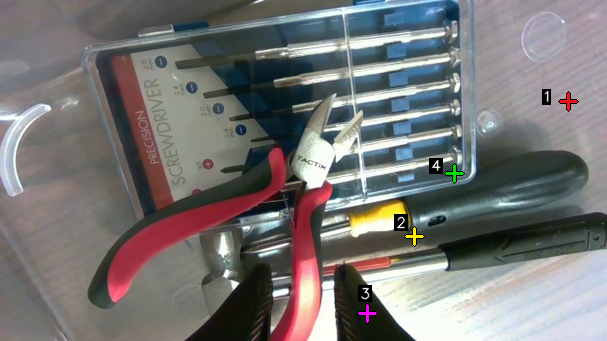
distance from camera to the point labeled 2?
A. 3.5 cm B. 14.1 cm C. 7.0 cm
B
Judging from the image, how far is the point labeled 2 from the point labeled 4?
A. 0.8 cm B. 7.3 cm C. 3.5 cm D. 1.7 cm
C
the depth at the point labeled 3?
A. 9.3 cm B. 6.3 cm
B
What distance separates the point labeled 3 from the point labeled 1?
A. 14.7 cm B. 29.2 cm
A
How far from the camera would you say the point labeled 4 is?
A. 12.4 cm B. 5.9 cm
A
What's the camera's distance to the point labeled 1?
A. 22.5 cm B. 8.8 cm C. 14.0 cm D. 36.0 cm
C
